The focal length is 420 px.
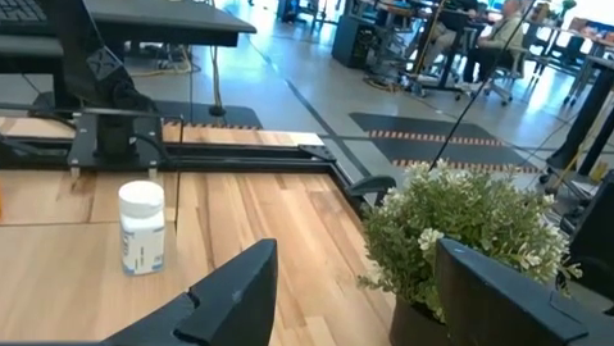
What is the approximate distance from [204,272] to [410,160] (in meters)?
2.828

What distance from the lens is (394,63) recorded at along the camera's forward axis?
505.2 cm

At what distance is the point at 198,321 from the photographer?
6.2cm

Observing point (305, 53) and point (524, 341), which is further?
point (305, 53)

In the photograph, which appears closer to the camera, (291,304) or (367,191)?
(291,304)

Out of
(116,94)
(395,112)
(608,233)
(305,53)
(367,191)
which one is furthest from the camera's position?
(305,53)

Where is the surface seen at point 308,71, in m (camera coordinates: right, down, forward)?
(0.021, -1.213, 4.962)

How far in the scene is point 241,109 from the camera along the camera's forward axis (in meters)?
3.396

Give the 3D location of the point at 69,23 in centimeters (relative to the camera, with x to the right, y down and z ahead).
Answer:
(-30.2, -19.0, 54.0)

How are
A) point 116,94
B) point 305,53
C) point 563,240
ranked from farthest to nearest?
point 305,53, point 116,94, point 563,240

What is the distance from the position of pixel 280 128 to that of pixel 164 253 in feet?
9.171

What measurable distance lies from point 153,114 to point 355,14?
497.1 centimetres

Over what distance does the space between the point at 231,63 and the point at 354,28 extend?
5.398ft

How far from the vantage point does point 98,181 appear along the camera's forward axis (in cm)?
62.9

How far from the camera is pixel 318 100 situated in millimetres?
4012

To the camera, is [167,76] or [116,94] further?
[167,76]

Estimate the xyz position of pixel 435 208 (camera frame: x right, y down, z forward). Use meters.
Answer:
(0.116, 0.032, 0.368)

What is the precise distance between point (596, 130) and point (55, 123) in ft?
11.778

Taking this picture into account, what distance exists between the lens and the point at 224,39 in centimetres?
119.9

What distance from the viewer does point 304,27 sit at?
5703mm

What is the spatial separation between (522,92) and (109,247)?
18.174 feet

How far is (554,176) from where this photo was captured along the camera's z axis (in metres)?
3.427

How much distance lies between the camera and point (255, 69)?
450.0 centimetres
